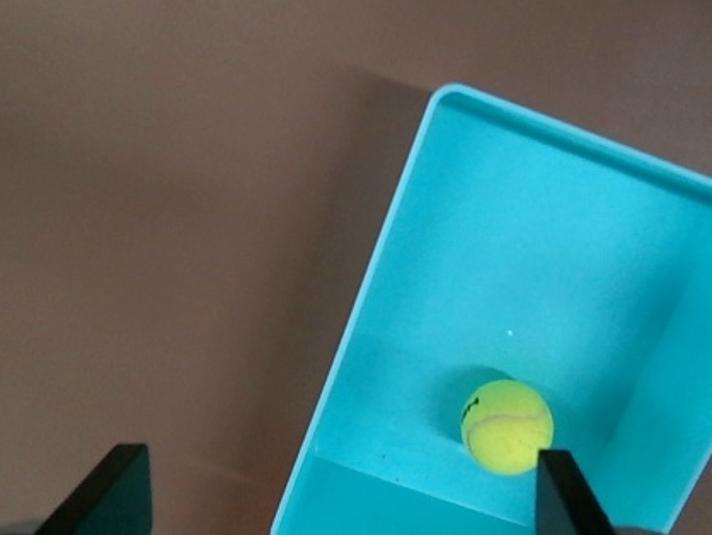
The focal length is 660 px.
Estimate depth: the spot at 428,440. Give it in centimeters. 53.1 centimetres.
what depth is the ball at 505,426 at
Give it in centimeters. 45.6 centimetres.
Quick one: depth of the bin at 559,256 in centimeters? 47.8 centimetres.
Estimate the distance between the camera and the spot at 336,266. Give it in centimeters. 49.3 centimetres.
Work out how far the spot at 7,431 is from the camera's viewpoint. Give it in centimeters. 55.5 centimetres.
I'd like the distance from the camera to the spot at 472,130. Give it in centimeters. 45.5 centimetres.
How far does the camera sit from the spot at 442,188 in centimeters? 46.9 centimetres.
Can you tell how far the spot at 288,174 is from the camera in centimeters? 47.6 centimetres.
